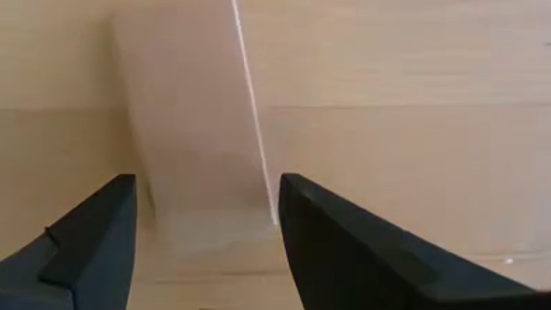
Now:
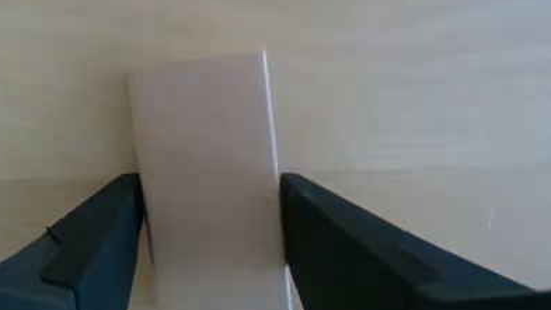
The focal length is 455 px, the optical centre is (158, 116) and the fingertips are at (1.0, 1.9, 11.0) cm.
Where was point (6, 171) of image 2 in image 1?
[20, 101]
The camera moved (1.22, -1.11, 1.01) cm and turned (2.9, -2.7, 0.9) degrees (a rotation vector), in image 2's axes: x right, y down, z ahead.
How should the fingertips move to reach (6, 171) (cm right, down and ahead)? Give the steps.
In image 1: (20, 101)
Lens distortion: small
Without the rotation = (20, 101) rotated by (-2.9, 2.7, -0.9) degrees = (43, 126)
Disparity in y = 126 - 171 = -45 px
Pixels from centre = 126 - 116 = 10 px
Depth = (focal length × move down - pixels from centre × move ahead) / disparity = (455 × (-1.11) - 10 × 1.01) / (-45) = (-505.05 - 10.1) / (-45) = -515.15 / (-45) = 11.4 cm
Right of the camera = (x - centre x) × depth / focal length = (6 - 158) × 11.4 / 455 = -3.8 cm
Down from the camera = (y - centre y) × depth / focal length = (171 - 116) × 11.4 / 455 = 1.4 cm
Offset = (right, down, depth) - fingertips = (-3.8, 1.4, 11.4) - (1.0, 1.9, 11.0) = (-4.8, -0.5, 0.4) cm
If I closed now, would that point be between the fingertips? maybe
